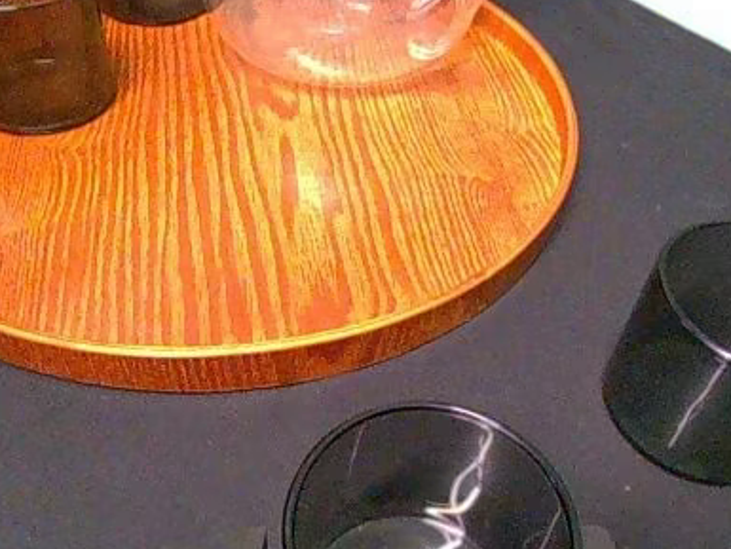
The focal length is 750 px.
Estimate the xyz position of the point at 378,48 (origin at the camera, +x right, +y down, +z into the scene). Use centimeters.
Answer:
(0.7, -10.4, 35.4)

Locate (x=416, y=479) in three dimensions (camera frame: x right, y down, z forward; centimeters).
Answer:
(1.3, 5.3, 19.0)

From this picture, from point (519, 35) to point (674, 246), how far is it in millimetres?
212

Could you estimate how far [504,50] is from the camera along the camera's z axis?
415 millimetres

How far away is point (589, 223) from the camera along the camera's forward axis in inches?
12.71

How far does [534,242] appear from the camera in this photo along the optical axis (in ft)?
0.947

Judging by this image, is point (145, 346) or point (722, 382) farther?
point (145, 346)

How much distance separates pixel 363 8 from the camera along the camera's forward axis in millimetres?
344

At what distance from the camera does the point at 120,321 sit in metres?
0.265

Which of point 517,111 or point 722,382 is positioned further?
point 517,111

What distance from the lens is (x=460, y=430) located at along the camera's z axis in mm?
182

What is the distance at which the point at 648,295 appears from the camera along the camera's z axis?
224mm

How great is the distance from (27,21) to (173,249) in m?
0.108

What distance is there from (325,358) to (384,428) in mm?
69

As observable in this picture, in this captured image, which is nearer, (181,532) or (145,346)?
(181,532)

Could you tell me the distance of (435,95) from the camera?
1.246 feet

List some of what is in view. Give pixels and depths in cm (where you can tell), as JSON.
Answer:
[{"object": "dark glass", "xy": [430, 538]}, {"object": "tray", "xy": [221, 219], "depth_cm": 30.6}]

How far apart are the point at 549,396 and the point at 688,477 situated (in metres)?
0.051
